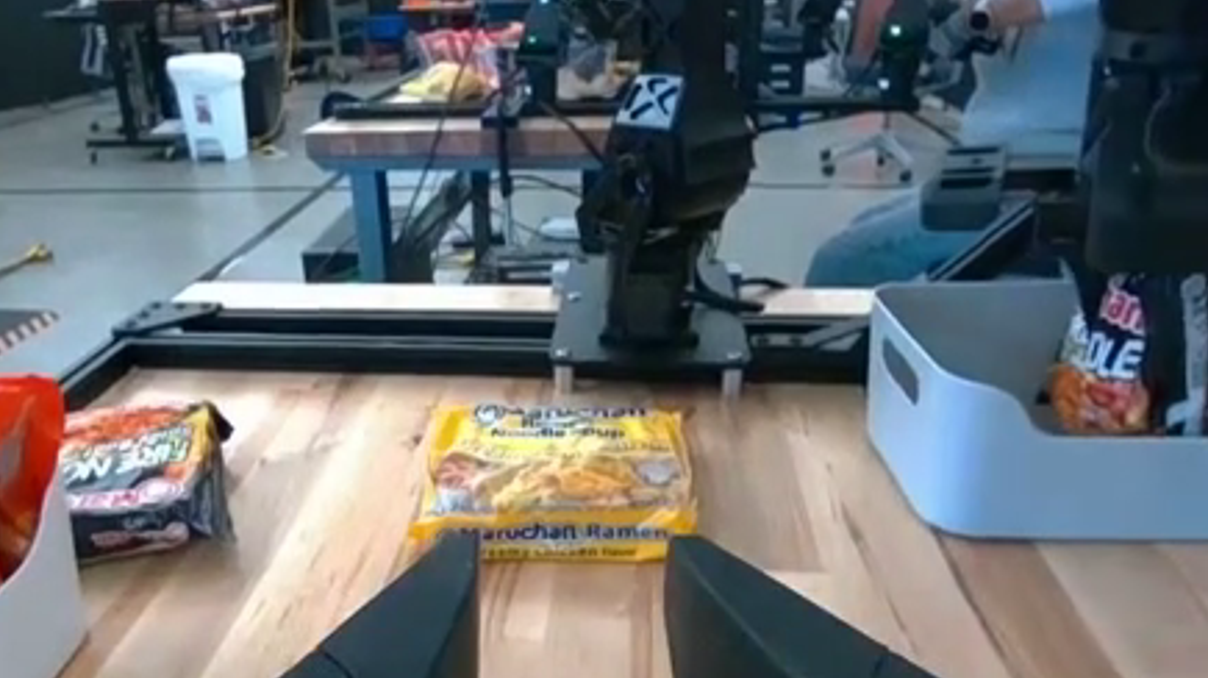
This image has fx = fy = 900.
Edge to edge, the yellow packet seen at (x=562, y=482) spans 12.6 centimetres.
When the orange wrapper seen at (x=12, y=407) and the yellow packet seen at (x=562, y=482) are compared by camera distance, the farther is the yellow packet.
